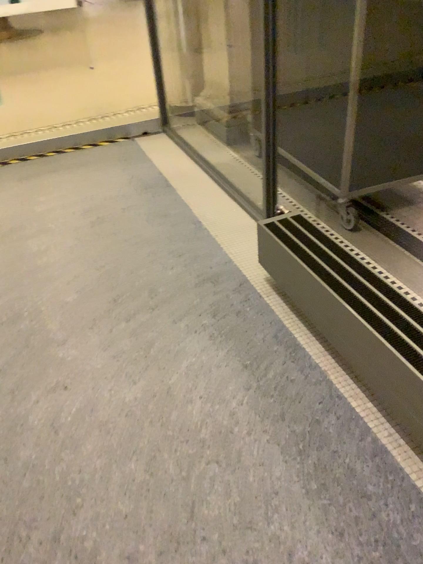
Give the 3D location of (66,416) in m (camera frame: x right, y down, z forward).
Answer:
(-0.49, 0.47, 1.57)

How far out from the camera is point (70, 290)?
216 centimetres

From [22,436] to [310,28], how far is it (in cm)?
214

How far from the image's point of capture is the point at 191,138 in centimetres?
376

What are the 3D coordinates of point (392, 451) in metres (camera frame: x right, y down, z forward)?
(0.52, 0.51, 1.34)

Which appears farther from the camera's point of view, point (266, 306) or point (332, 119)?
point (332, 119)

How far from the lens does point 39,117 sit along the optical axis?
185 inches

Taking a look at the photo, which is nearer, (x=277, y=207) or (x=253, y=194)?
(x=277, y=207)

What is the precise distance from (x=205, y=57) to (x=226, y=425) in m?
3.00

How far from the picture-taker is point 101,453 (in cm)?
144

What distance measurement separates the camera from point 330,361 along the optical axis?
5.44 feet

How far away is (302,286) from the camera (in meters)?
1.69

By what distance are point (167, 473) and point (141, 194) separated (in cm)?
197

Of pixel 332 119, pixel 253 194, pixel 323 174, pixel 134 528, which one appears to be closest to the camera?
pixel 134 528

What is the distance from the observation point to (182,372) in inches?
66.5

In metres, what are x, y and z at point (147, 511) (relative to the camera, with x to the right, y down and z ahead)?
(-0.17, 0.64, 1.28)

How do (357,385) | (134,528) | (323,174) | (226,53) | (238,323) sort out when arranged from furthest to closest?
(226,53), (323,174), (238,323), (357,385), (134,528)

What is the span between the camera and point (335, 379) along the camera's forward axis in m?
1.60

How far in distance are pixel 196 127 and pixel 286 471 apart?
3.25 meters

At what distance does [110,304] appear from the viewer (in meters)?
2.06

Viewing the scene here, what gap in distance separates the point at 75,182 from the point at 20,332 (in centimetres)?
156

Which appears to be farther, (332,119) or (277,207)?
(277,207)

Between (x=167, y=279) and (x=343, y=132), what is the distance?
1074 mm
